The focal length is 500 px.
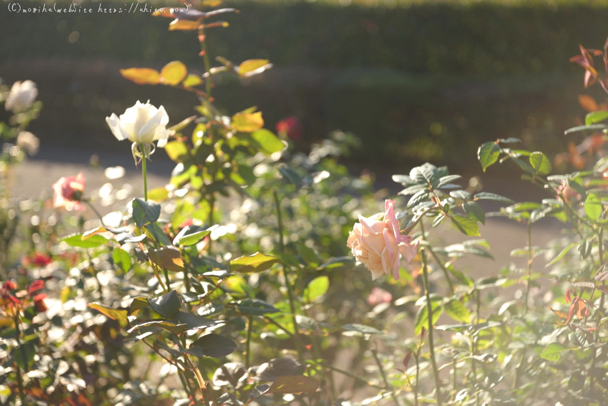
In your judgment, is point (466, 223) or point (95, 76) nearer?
point (466, 223)

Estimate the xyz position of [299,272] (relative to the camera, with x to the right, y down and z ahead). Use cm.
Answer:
(-1, 17, 122)

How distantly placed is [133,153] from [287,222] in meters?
1.25

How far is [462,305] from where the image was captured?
1132mm

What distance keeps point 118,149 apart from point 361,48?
4.00 m

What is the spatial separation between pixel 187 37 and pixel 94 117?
200 cm

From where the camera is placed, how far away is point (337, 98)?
6.61 m

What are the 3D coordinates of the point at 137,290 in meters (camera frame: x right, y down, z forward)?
(-0.36, 0.19, 1.08)

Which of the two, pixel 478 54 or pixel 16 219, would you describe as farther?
pixel 478 54

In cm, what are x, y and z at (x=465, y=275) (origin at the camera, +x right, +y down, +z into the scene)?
(41, 19, 130)

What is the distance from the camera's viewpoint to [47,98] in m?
8.12

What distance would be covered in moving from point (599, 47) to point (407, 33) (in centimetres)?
291

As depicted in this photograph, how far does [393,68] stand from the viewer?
7789mm

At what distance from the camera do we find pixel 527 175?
1072 millimetres

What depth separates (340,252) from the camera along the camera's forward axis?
6.22ft

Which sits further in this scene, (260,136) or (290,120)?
(290,120)

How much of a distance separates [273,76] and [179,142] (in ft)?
20.2

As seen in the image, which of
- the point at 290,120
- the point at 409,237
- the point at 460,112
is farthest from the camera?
the point at 460,112

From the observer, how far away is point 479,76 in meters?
7.46

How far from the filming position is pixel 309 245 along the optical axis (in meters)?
1.85

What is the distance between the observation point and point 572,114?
6.10 meters

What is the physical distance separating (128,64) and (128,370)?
305 inches

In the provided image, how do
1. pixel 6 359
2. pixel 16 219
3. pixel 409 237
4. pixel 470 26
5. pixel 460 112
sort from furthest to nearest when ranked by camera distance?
1. pixel 470 26
2. pixel 460 112
3. pixel 16 219
4. pixel 6 359
5. pixel 409 237
